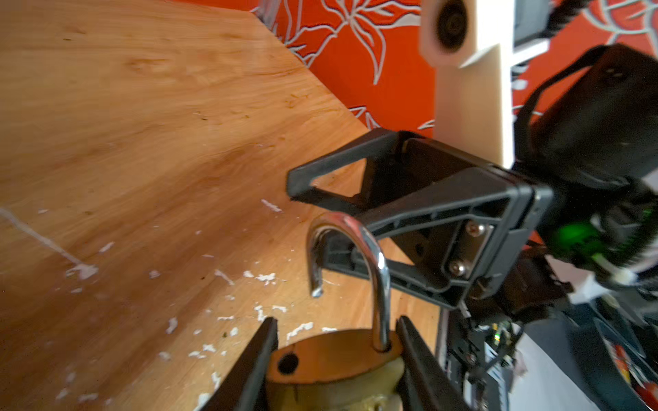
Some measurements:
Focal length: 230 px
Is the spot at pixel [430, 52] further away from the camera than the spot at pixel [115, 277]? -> Nope.
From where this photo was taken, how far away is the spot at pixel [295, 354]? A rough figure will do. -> It's about 8 centimeters away.
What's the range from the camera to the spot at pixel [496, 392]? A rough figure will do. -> About 34 centimeters.
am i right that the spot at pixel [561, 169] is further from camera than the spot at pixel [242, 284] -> Nope.
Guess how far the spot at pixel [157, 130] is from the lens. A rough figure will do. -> Somewhere near 28 centimeters.
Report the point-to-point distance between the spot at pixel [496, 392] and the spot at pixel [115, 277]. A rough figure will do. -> That's roughly 49 centimeters.
